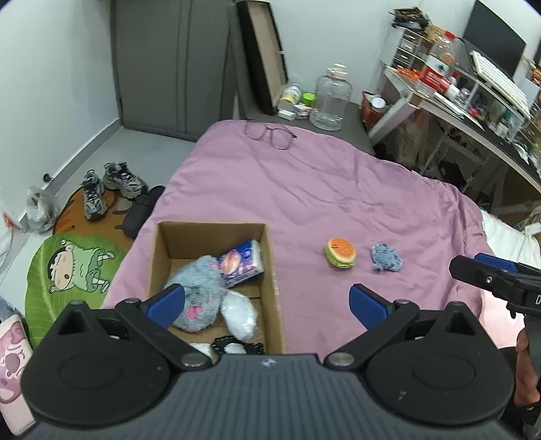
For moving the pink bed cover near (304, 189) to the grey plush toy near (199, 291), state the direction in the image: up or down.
down

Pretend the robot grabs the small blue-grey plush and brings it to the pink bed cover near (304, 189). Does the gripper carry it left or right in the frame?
left

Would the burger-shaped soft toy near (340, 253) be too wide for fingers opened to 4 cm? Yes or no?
Yes

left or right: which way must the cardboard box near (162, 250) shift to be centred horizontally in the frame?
right

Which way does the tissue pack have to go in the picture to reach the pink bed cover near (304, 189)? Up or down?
up

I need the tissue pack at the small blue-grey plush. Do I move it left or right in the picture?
right

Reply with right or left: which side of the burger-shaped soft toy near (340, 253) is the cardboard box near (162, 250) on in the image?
left

